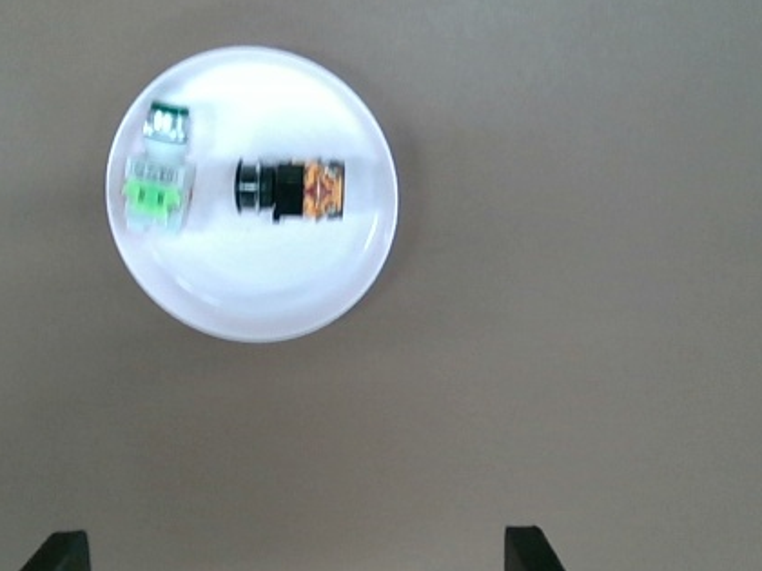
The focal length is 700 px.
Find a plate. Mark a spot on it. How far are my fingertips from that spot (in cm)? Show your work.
Where the fingertips would meet: pixel (297, 541), depth ~ 16.4 cm
Plate: pixel (253, 278), depth ~ 47.2 cm
Ahead = object depth - fingertip depth = 47.2 - 16.4 = 30.8 cm
Right of the fingertips ~ -5.0 cm
Down from the fingertips ~ -6.5 cm
Distance = sqrt(ahead**2 + right**2 + down**2) = sqrt(30.8**2 + (-5.0)**2 + (-6.5)**2) = 31.9 cm
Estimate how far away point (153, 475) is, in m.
0.519
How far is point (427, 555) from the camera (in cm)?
52.7
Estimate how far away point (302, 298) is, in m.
0.472
